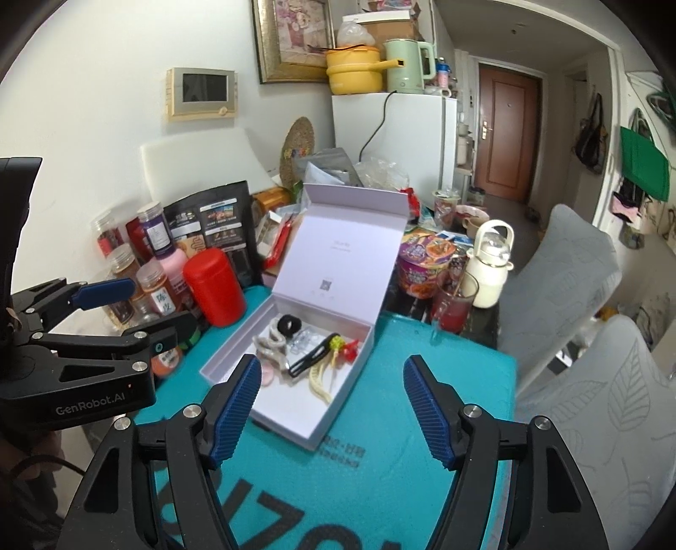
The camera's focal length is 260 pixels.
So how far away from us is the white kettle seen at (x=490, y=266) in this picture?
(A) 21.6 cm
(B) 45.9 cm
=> (B)
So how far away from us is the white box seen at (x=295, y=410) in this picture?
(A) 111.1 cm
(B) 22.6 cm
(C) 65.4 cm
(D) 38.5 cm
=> (D)
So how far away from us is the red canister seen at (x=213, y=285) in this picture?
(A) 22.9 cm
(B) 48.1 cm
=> (B)
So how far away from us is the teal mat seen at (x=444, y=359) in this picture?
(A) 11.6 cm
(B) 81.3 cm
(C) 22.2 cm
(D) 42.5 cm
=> (D)
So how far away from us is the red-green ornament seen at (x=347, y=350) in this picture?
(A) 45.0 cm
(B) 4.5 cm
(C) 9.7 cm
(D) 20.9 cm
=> (A)
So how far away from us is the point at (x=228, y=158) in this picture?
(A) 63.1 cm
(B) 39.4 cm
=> (A)
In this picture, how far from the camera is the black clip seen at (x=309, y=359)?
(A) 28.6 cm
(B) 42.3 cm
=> (B)
